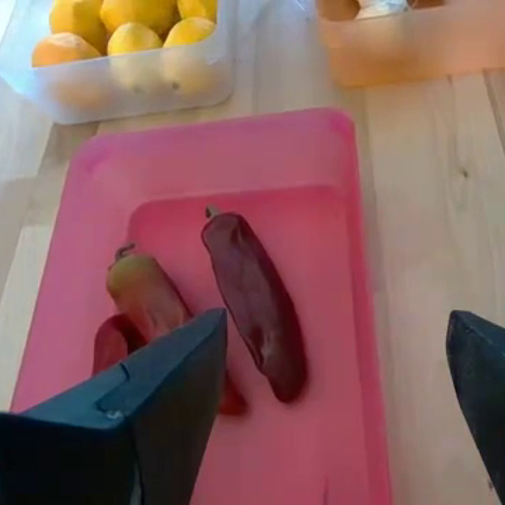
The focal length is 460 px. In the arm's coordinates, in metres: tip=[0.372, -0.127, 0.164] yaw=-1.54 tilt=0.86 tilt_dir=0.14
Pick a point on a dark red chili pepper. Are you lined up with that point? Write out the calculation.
Dark red chili pepper: at (251, 286)
Spot straight below the gripper: (347, 436)
Offset right in the picture ≈ -0.052 m
Offset up in the picture ≈ 0.082 m
Picture right, in the arm's axes = (cos(yaw), sin(yaw)) = (cos(-1.54), sin(-1.54)) = (0.031, -1.000)
Picture up, in the arm's axes = (-sin(yaw), cos(yaw)) = (1.000, 0.031)
Move = offset right × picture right + offset up × picture up = -0.052 × (0.031, -1.000) + 0.082 × (1.000, 0.031) = (0.080, 0.055) m
Goal = tip + move = (0.372, -0.127) + (0.080, 0.055) = (0.452, -0.072) m
Distance to move = √(0.080² + 0.055²) = 0.097 m
Lined up (within 0.02 m)? 0.097 ≥ 0.02, so no
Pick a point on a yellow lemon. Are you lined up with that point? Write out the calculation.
Yellow lemon: at (68, 20)
Spot straight below the gripper: (347, 436)
Offset right in the picture ≈ -0.227 m
Offset up in the picture ≈ 0.348 m
Picture right, in the arm's axes = (cos(yaw), sin(yaw)) = (cos(-1.54), sin(-1.54)) = (0.031, -1.000)
Picture up, in the arm's axes = (-sin(yaw), cos(yaw)) = (1.000, 0.031)
Move = offset right × picture right + offset up × picture up = -0.227 × (0.031, -1.000) + 0.348 × (1.000, 0.031) = (0.341, 0.238) m
Goal = tip + move = (0.372, -0.127) + (0.341, 0.238) = (0.713, 0.111) m
Distance to move = √(0.341² + 0.238²) = 0.416 m
Lined up (within 0.02 m)? 0.416 ≥ 0.02, so no
